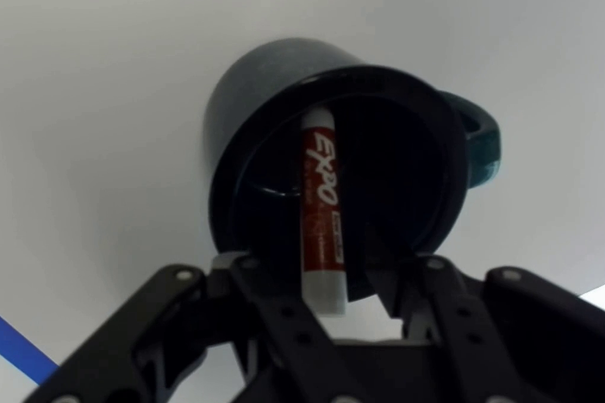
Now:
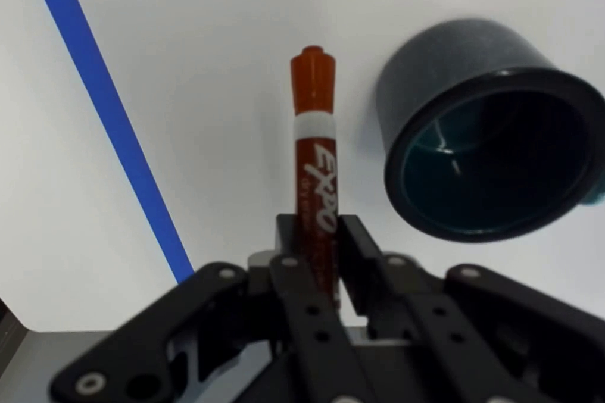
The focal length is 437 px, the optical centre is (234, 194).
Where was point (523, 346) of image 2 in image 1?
on the gripper
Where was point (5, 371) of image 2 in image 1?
out of view
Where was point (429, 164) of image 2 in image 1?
hidden
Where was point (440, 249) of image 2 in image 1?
hidden
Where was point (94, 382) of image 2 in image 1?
on the gripper
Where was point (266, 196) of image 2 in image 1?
hidden
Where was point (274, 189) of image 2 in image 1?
hidden
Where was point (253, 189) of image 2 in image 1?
hidden
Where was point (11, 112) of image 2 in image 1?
out of view
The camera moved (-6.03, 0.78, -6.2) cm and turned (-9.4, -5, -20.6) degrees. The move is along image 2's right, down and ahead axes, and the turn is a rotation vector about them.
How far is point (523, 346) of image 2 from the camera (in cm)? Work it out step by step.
Match in image 1: it moves with the camera, so can't triangulate
Estimated depth ≈ 10.6 cm
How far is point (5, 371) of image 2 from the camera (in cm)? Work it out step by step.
Match in image 1: out of view, so can't triangulate
Estimated depth ≈ 135.7 cm
